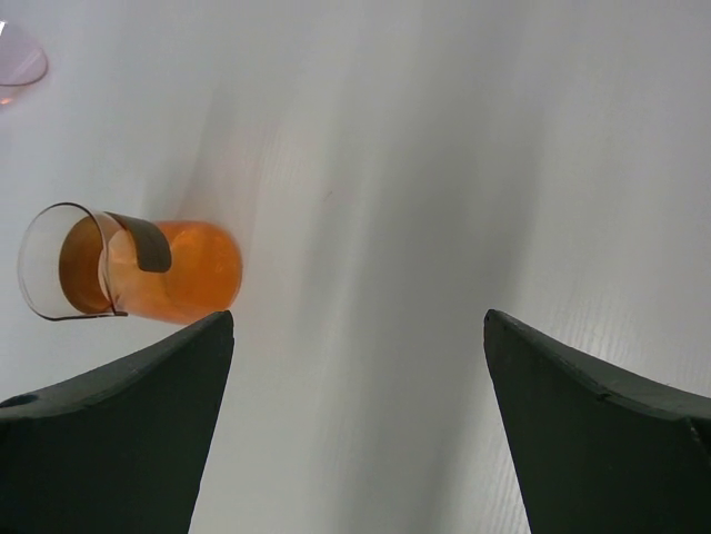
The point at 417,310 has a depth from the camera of 31.8 cm.
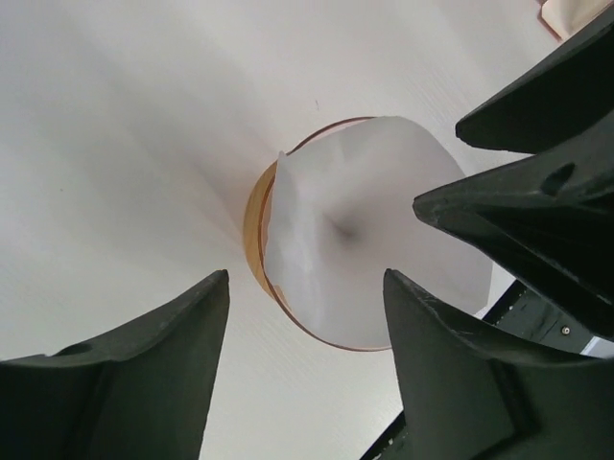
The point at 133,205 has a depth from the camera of 35.0 cm.
